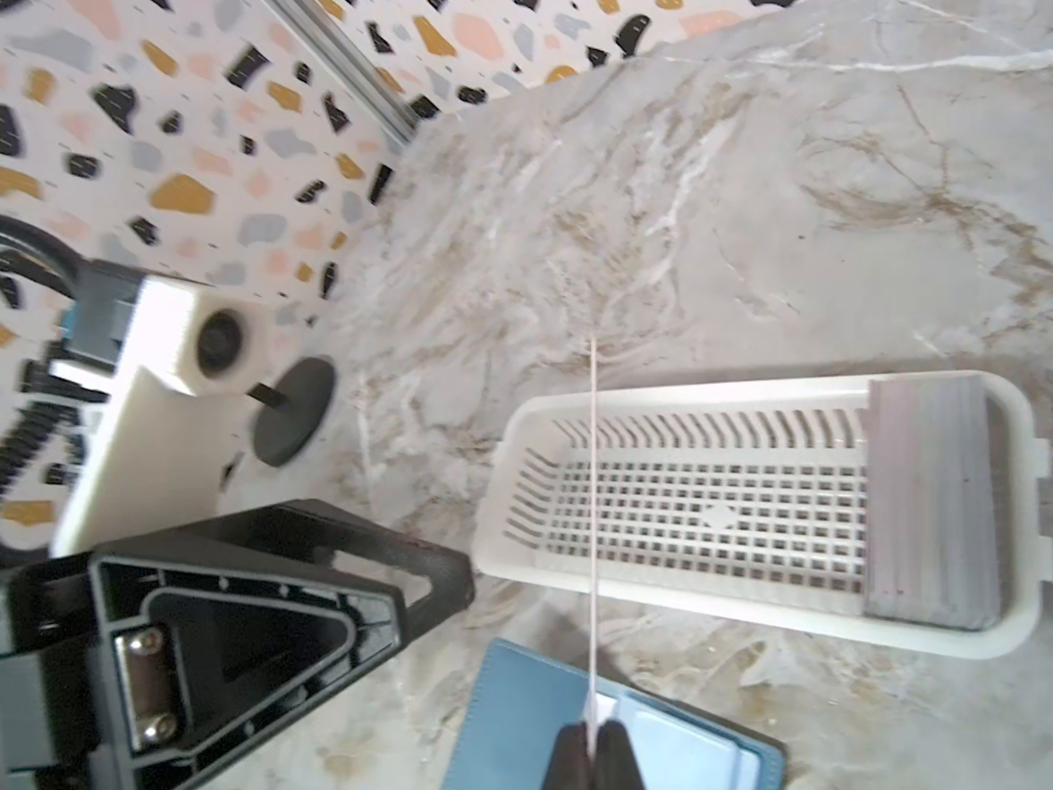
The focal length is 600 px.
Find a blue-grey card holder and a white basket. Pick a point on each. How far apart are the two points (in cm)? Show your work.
Blue-grey card holder: at (530, 692), depth ≈ 30.5 cm
White basket: at (751, 453), depth ≈ 32.6 cm
Offset in the image plane ≈ 16.2 cm
Depth offset = 32.6 - 30.5 = 2.1 cm
Straight-line distance = sqrt(offset in the image plane^2 + depth offset^2) = sqrt(16.2^2 + 2.1^2) = 16.3 cm
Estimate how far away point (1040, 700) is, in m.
0.222
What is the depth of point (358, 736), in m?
0.397
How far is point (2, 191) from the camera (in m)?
0.554
